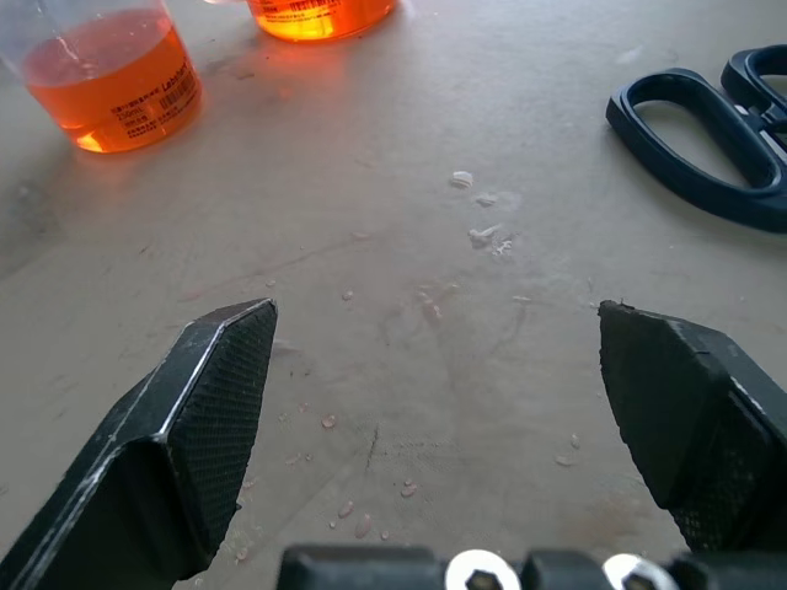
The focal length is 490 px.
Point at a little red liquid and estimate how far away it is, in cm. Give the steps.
Location: (116, 80)
Opposite edges: (50, 113), (185, 53)
Apparent span = sqrt((185 - 50)**2 + (113 - 53)**2) = 148 px
True span ~ 6.1 cm
Distance = focal length * true span / apparent span = 490 * 6.1 / 148 = 20.2 cm
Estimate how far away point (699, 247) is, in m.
0.148
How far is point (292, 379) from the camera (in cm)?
13.9
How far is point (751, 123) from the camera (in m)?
0.162
